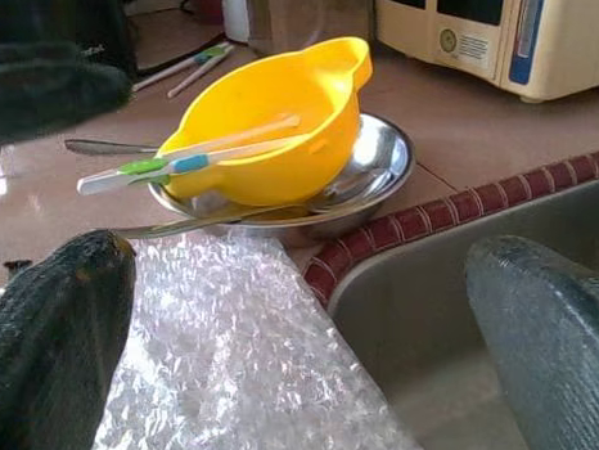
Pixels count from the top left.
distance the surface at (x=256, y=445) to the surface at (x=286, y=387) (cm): 2.4
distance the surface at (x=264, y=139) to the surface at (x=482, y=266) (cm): 24.4
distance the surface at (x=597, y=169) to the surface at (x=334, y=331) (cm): 24.7
